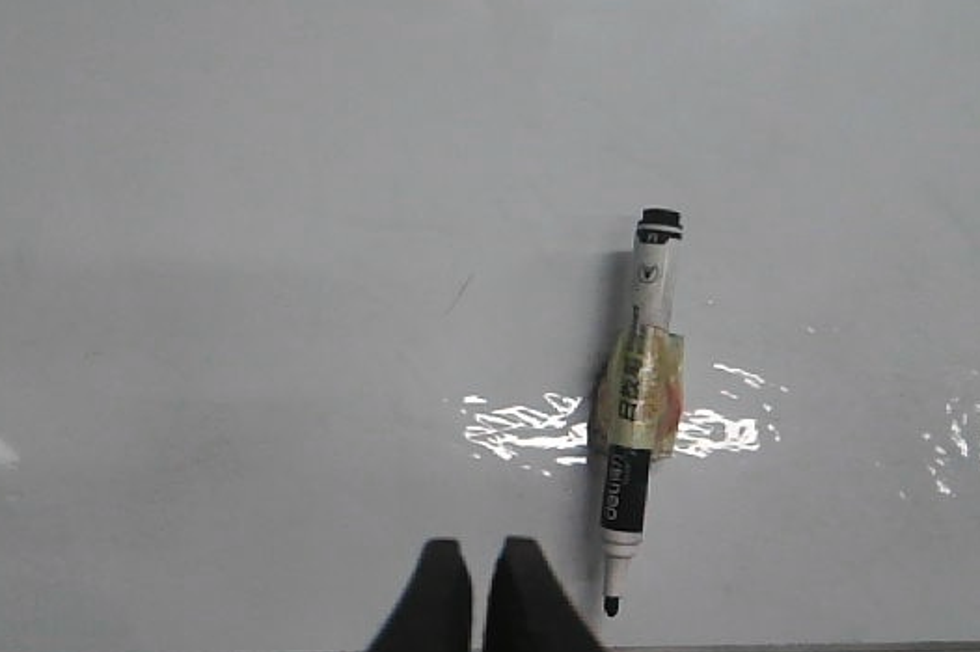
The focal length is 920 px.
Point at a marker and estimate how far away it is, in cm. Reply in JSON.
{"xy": [641, 401], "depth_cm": 30.1}
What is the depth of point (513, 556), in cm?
10.8
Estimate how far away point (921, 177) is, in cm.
33.6
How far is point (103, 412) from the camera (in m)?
0.310
